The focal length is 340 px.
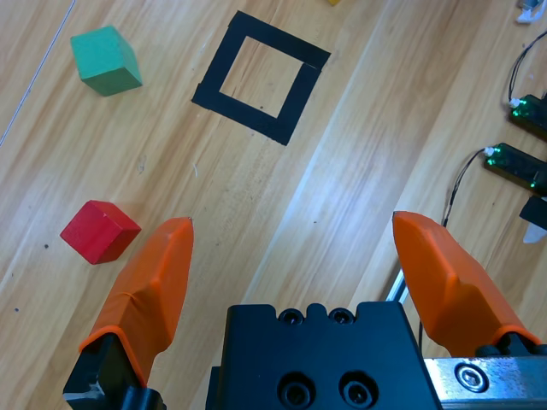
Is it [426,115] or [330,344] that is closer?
[330,344]

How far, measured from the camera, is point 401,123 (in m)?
0.32

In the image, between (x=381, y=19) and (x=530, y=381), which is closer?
(x=530, y=381)

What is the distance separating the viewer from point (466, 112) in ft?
1.05

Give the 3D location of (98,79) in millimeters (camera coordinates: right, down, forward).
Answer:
(-154, -114, 296)

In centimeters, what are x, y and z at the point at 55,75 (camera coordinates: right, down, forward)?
(-21.7, -13.2, 33.2)

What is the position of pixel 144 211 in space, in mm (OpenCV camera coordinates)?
(-124, 4, 323)

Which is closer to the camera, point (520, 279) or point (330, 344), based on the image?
point (330, 344)

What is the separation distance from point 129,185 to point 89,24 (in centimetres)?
16.9

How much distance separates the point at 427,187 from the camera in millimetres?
318

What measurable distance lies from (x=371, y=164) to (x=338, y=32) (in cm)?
13.4

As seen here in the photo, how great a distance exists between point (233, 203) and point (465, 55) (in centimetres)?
26.7

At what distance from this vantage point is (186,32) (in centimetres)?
33.0

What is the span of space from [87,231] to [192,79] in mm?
172

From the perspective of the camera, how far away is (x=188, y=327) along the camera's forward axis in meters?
0.32

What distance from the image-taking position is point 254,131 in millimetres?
324

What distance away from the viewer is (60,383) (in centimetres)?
31.6

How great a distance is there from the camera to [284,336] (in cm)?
7.1

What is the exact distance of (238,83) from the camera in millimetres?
327

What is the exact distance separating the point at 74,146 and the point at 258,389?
342 millimetres

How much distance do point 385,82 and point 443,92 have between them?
0.184 feet
